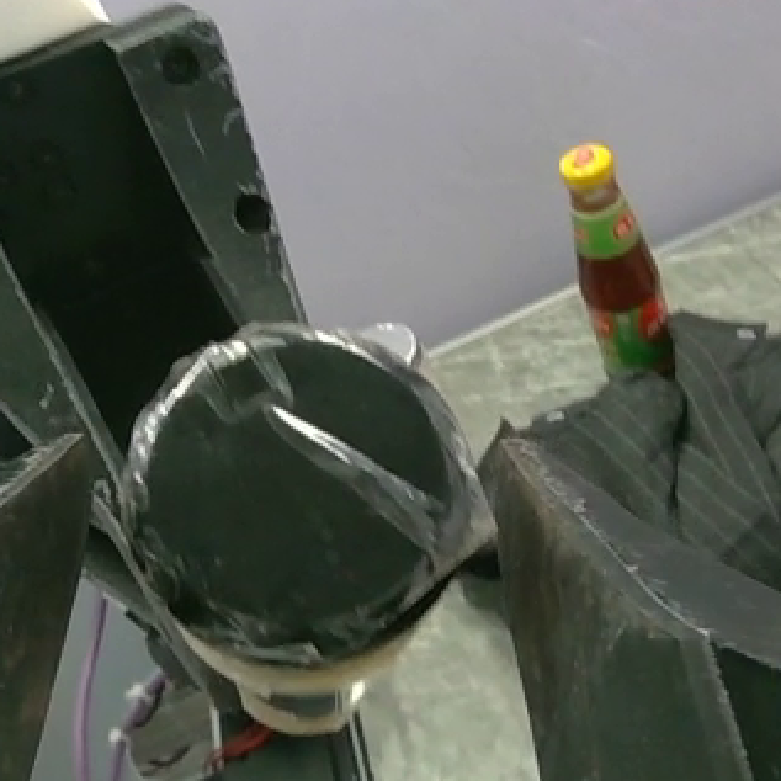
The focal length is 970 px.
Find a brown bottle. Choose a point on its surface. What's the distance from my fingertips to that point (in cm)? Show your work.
Where the fingertips would meet: pixel (287, 458), depth: about 14.9 cm
Brown bottle: pixel (617, 274), depth: about 63.1 cm
Forward = object depth - fingertip depth = 63.1 - 14.9 = 48.2 cm
Right of the fingertips: about 19.8 cm
Down from the fingertips: about -5.9 cm
Total distance = sqrt(forward^2 + right^2 + down^2) = sqrt(48.2^2 + 19.8^2 + (-5.9)^2) = 52.4 cm
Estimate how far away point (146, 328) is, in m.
0.220
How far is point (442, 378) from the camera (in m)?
0.798
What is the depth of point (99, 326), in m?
0.217
